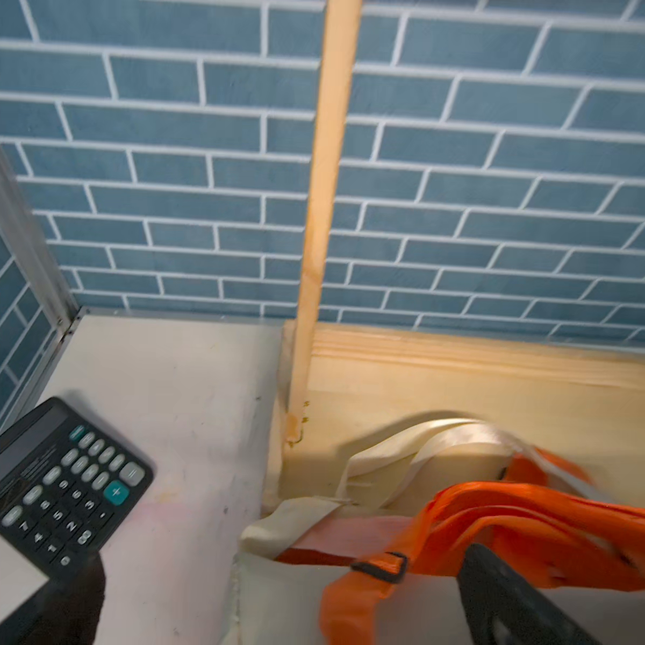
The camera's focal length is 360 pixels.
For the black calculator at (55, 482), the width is 5.9 inches.
